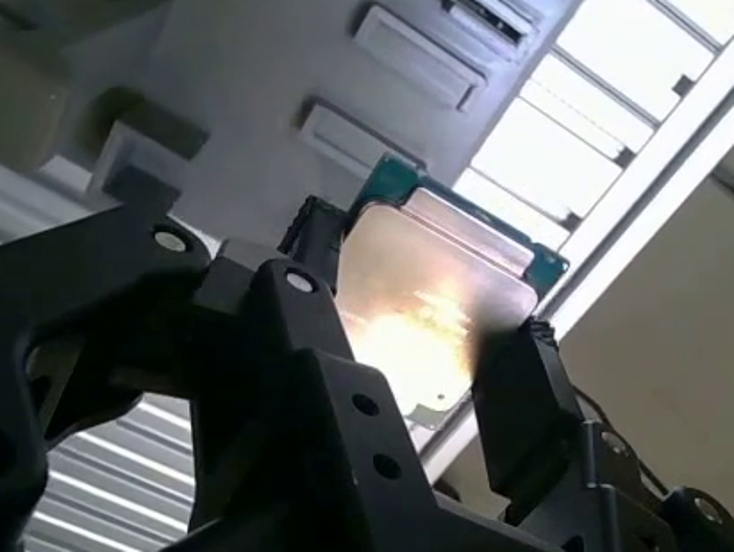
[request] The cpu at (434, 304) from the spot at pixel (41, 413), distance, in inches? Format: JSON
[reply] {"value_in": 3}
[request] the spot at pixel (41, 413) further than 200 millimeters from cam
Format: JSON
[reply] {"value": false}
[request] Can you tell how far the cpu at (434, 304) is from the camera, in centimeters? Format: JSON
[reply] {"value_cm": 14}
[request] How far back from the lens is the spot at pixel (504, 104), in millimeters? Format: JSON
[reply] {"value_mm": 318}
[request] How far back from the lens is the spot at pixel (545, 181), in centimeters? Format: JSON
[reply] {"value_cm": 34}
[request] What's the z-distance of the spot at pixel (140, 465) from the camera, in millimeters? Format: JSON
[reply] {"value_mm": 432}
